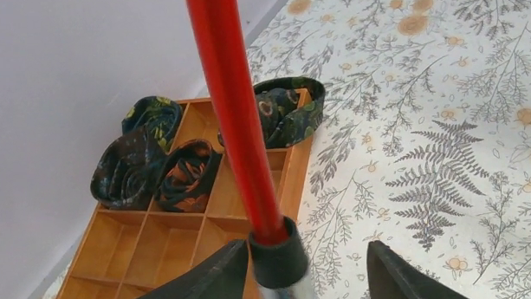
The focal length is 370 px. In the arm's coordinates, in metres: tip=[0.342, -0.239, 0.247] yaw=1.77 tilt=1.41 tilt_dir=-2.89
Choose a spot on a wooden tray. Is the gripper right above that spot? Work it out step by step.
Wooden tray: at (144, 245)
Spot straight below the gripper: (307, 246)
Gap right in the image ≈ -0.271 m
Gap up in the image ≈ 0.117 m
Image right, in the arm's axes = (cos(yaw), sin(yaw)) = (cos(1.77), sin(1.77)) = (-0.198, 0.980)
Image up, in the arm's axes = (-sin(yaw), cos(yaw)) = (-0.980, -0.198)
Move = gap right * image right + gap up * image up = -0.271 * (-0.198, 0.980) + 0.117 * (-0.980, -0.198) = (-0.061, -0.289) m
New position = tip + move = (0.342, -0.239) + (-0.061, -0.289) = (0.281, -0.528) m
Distance to move = sqrt((-0.061)^2 + (-0.289)^2) = 0.295 m
Lined up (within 0.02 m)? 0.295 >= 0.02, so no
